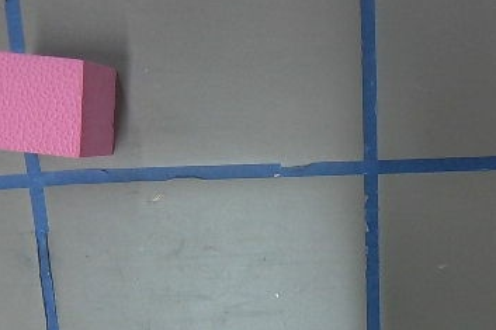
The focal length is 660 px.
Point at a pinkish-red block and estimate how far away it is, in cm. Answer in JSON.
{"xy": [47, 104], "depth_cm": 39.9}
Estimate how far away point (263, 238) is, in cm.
47.6
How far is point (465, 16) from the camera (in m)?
0.444
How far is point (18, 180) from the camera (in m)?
0.469
